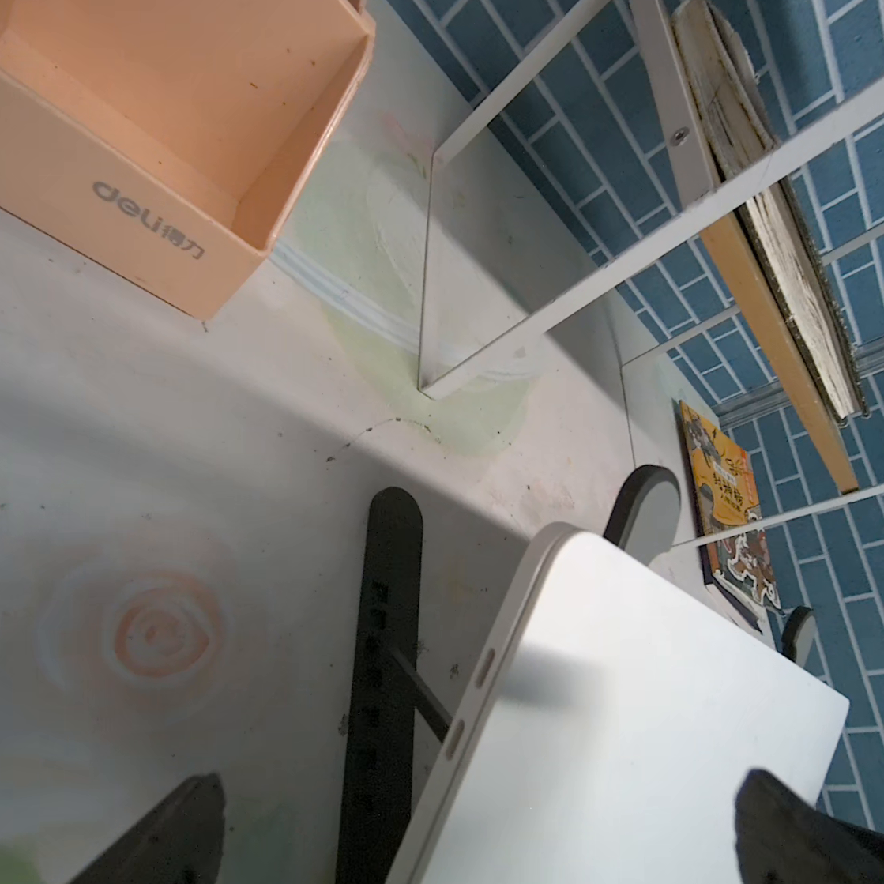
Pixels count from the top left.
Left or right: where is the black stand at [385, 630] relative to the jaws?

Left

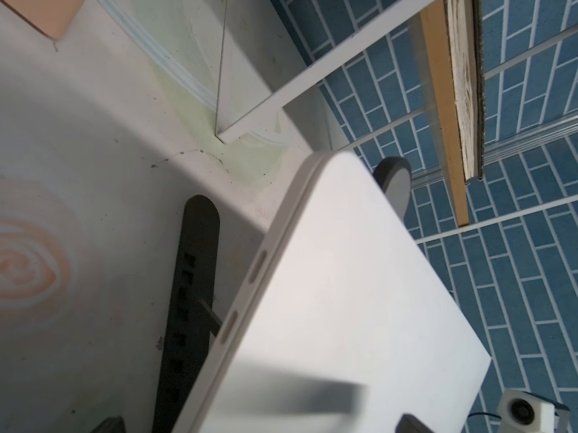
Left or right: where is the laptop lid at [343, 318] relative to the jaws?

Right

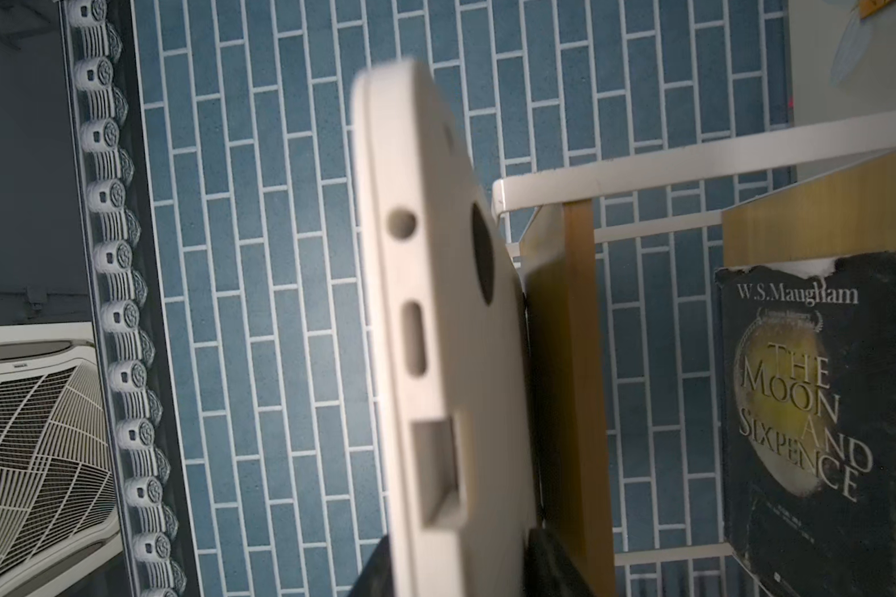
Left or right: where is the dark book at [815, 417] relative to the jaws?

Right

